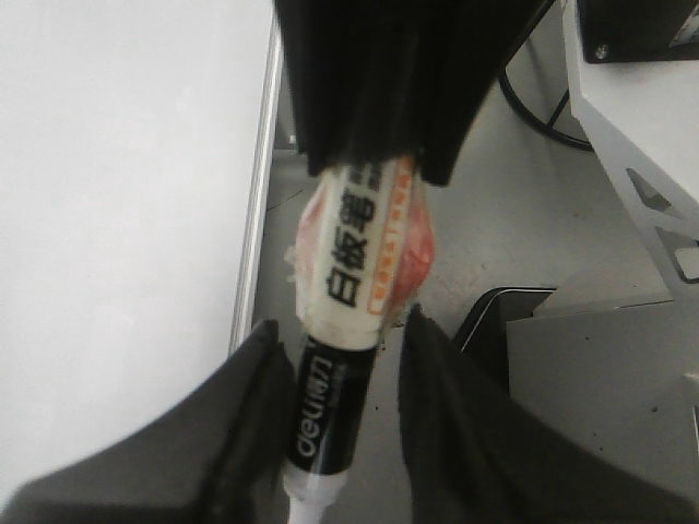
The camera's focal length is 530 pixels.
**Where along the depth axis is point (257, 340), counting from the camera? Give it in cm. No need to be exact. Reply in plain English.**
The depth of point (257, 340) is 11 centimeters.

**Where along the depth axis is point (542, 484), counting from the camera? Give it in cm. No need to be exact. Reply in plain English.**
The depth of point (542, 484) is 6 centimeters.

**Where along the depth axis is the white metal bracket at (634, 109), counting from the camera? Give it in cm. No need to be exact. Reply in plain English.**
The depth of the white metal bracket at (634, 109) is 37 centimeters.

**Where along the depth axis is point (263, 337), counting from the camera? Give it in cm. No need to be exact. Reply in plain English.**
The depth of point (263, 337) is 12 centimeters.

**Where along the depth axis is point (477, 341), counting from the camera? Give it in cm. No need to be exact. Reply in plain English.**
The depth of point (477, 341) is 95 centimeters.

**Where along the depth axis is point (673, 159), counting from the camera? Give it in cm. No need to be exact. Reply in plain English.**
The depth of point (673, 159) is 35 centimeters.

